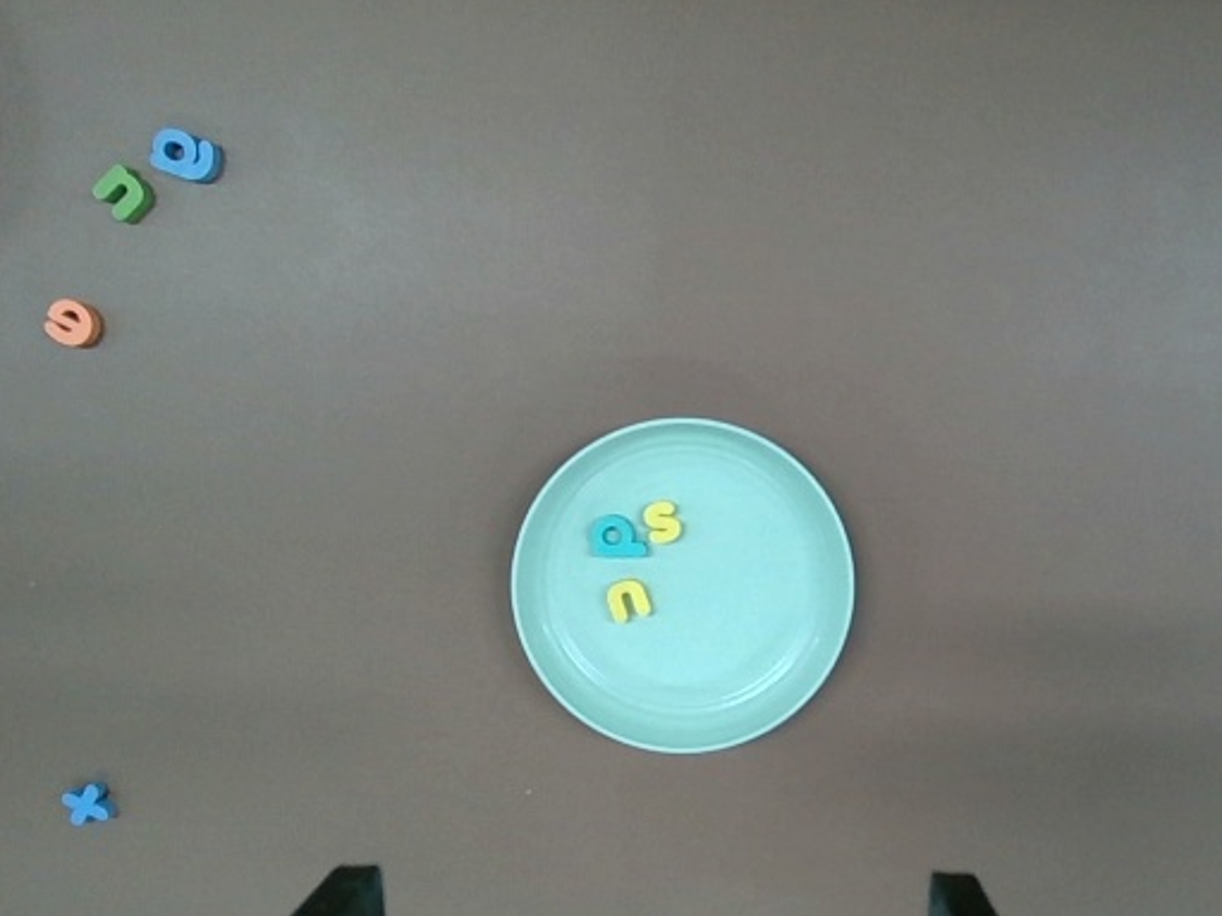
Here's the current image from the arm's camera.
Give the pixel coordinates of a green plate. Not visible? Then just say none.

(744,673)

